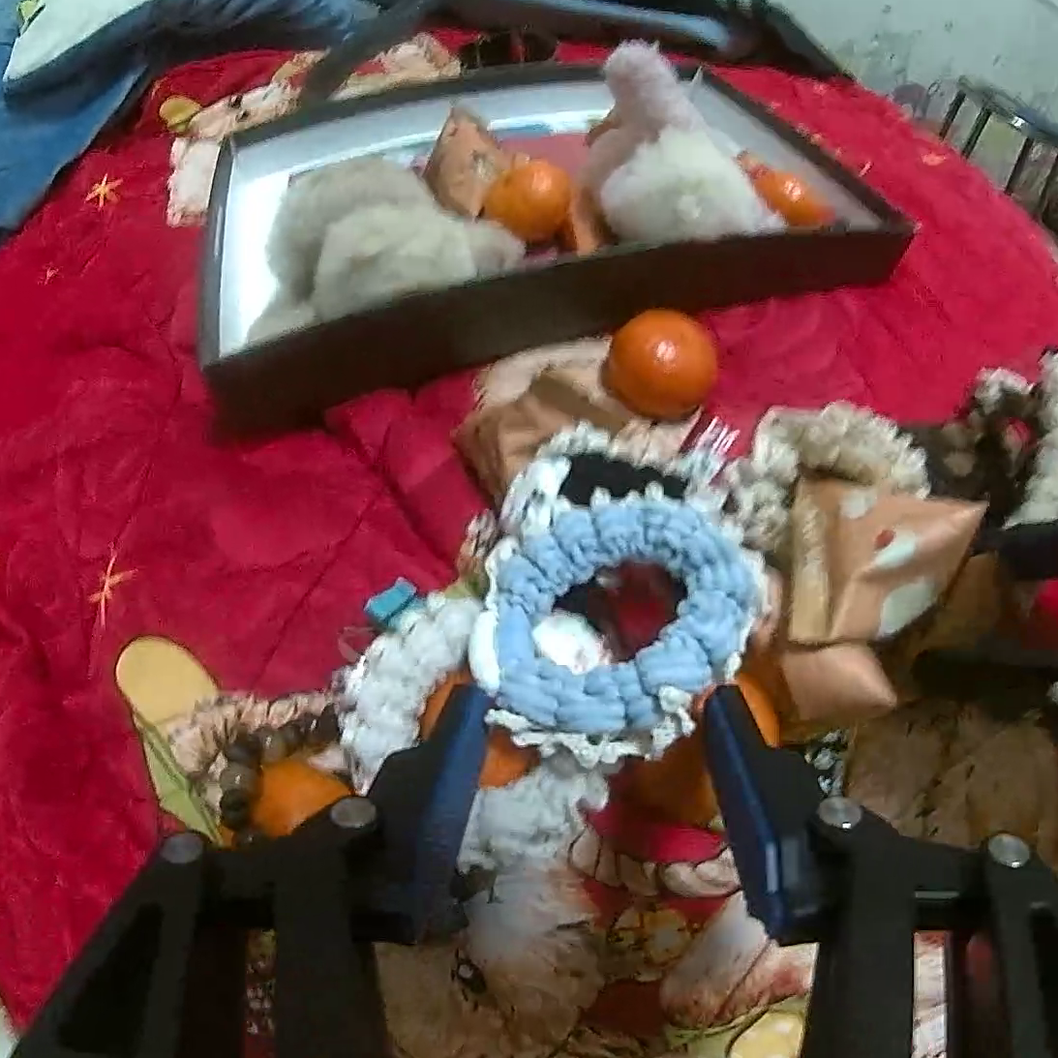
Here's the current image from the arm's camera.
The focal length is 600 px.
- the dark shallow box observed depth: 0.172 m
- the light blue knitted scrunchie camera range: 0.134 m
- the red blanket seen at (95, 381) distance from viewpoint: 0.170 m
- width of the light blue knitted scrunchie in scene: 0.058 m
